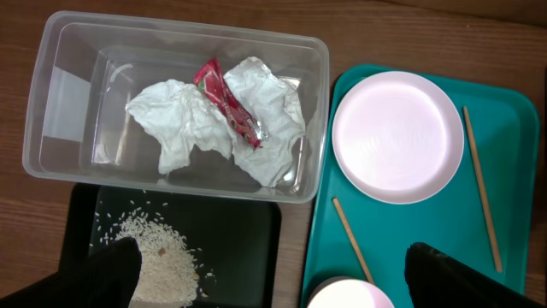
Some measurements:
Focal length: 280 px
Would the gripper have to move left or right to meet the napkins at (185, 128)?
left
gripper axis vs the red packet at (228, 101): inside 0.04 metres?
no
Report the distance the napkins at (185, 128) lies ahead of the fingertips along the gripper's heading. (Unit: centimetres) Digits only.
28.4
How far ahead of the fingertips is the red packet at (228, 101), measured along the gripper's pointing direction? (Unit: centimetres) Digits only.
28.6
